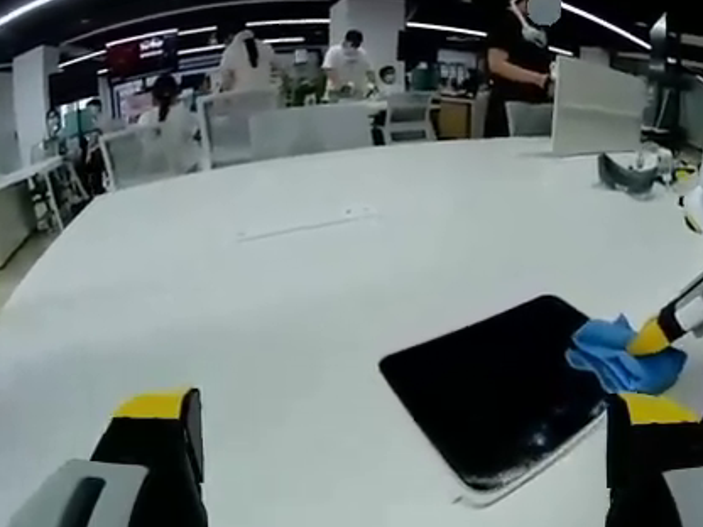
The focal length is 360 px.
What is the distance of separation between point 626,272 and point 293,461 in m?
0.500

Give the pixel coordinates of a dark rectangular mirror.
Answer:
[497, 387]

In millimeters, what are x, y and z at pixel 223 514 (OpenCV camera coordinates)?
(-99, 180, 201)

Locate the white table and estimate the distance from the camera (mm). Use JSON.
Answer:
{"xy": [286, 293], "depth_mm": 458}

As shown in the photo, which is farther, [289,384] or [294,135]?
[294,135]

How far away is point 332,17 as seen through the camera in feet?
15.290

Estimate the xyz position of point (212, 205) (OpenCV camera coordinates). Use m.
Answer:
(-0.345, -0.139, 0.824)

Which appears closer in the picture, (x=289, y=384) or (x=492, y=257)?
(x=289, y=384)

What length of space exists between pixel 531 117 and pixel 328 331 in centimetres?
160.4

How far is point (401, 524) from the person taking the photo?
190mm

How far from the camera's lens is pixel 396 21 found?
4.549m

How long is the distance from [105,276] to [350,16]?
533.1 centimetres

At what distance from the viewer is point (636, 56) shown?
3.474 metres

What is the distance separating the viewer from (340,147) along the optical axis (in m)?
1.301

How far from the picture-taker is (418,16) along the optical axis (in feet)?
14.761

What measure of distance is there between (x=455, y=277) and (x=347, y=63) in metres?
3.811

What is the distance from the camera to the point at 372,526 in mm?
192

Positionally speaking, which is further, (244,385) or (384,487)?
(244,385)

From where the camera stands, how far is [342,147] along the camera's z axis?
1.303m

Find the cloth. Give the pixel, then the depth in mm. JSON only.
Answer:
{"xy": [610, 357], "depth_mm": 258}
